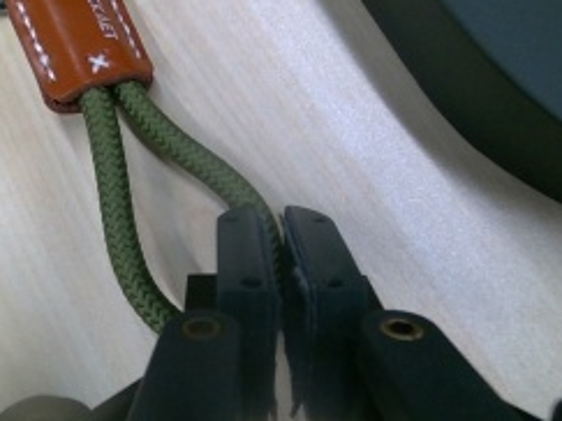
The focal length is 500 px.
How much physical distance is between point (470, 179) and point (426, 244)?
17 millimetres

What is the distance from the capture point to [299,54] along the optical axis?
0.394 ft

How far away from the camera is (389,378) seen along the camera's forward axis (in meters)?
0.06

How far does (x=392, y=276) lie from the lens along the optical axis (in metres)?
0.12

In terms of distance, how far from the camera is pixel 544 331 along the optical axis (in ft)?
0.37

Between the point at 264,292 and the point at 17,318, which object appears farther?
the point at 17,318

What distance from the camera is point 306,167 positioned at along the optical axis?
119 mm

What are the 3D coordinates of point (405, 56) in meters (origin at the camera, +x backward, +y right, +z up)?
(-0.116, 0.027, 0.034)

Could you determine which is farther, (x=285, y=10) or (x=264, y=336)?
(x=285, y=10)

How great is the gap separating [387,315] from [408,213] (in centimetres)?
4.7

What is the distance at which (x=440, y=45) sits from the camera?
0.327ft

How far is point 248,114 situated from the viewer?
0.12m

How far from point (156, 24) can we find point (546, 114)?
0.09 metres

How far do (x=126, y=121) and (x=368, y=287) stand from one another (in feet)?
0.24

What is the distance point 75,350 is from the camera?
11.1 cm

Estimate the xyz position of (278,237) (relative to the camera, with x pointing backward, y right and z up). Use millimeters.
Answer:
(-96, -1, -5)

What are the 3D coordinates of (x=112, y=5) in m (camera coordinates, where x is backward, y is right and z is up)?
(-0.117, -0.041, 0.049)

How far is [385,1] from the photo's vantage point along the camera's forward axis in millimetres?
110

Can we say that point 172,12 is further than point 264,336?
Yes

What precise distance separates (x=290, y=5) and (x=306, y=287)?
7.4 centimetres
